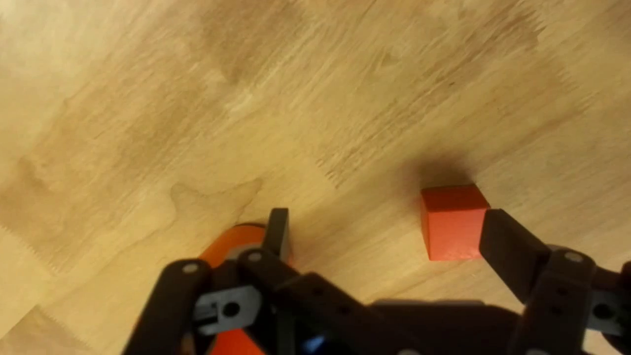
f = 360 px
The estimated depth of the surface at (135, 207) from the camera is 10 inches.
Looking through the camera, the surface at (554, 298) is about 3 inches away.
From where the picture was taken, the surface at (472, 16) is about 7 inches away.
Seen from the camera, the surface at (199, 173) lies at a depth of 9 inches.
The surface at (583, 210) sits 8 inches from the camera.
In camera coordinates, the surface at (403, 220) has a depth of 9 inches.
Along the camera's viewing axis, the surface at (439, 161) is 8 inches out.
